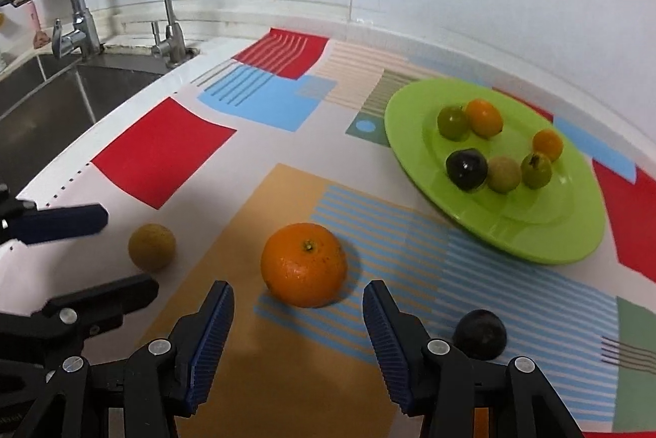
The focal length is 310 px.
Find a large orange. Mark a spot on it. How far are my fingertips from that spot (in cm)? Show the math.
Where the fingertips would meet: at (300, 289), depth ≈ 12.9 cm
Large orange: at (303, 263), depth ≈ 13.1 cm
Forward = object depth − fingertip depth = 13.1 − 12.9 = 0.2 cm
Right of the fingertips ≈ 0.1 cm
Down from the fingertips ≈ -1.1 cm
Distance = √(forward² + right² + down²) = √(0.2² + 0.1² + (-1.1)²) = 1.1 cm
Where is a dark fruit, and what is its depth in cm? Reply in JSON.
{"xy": [479, 336], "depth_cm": 11.5}
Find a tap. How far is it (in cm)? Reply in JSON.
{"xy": [172, 47], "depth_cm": 36.0}
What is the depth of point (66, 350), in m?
0.074
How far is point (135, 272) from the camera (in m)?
0.158
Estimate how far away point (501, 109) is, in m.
0.258
